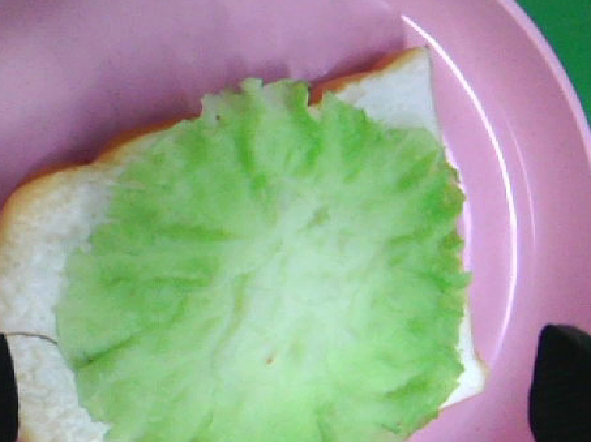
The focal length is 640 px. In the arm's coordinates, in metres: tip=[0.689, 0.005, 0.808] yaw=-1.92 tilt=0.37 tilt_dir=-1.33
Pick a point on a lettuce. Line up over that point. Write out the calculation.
Lettuce: pixel (264, 326)
Going straight down, the gripper lands at: (210, 296)
Gap right in the image ≈ 0.014 m
Gap up in the image ≈ -0.010 m
Image right, in the arm's axes = (cos(yaw), sin(yaw)) = (cos(-1.92), sin(-1.92)) = (-0.342, -0.940)
Image up, in the arm's axes = (-sin(yaw), cos(yaw)) = (0.940, -0.342)
Move = gap right × image right + gap up × image up = 0.014 × (-0.342, -0.940) + (-0.010) × (0.940, -0.342) = (-0.014, -0.010) m
Target = tip + move = (0.689, 0.005) + (-0.014, -0.010) = (0.675, -0.005) m
Distance to move = √((-0.014)² + (-0.010)²) = 0.017 m
Lined up before moving (within 0.02 m)? 0.017 < 0.02, so yes
